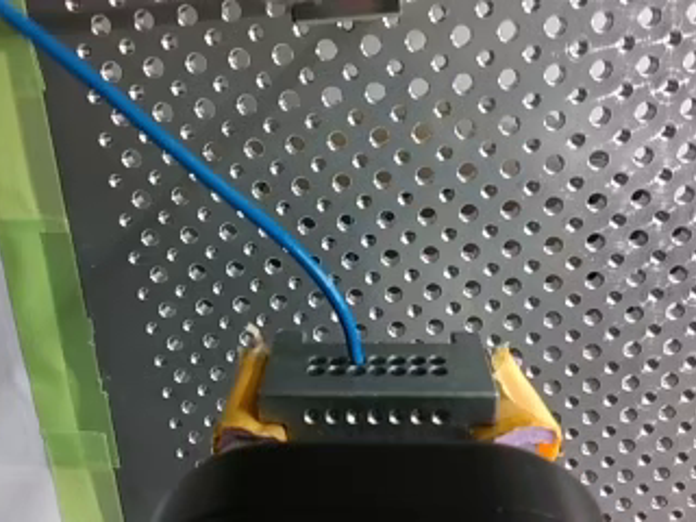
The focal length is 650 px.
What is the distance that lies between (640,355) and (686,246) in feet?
0.202

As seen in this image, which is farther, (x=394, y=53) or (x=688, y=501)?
(x=688, y=501)

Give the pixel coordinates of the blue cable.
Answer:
[227,185]

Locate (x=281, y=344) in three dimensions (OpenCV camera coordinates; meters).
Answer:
(-0.013, 0.016, 0.128)

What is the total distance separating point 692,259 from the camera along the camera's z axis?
1.045 feet

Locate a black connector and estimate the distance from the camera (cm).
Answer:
[379, 390], 11.3 cm

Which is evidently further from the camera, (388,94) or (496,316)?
(496,316)

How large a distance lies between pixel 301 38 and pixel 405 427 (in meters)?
0.226

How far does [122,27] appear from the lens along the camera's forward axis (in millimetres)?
300

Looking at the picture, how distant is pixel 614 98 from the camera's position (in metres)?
0.295

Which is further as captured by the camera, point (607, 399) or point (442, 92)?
point (607, 399)

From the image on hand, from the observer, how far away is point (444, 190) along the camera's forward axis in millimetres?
320

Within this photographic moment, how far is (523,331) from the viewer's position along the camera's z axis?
0.338m

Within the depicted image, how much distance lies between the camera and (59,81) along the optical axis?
311mm

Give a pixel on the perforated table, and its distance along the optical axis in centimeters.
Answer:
[605, 218], 31.4 centimeters

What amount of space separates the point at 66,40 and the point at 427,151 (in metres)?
0.172

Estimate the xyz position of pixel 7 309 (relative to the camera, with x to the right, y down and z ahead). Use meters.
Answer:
(-0.183, 0.026, 0.358)

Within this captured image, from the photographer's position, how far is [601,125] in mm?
300

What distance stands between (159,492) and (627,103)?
1.089ft

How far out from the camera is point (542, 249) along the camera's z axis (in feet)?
1.056
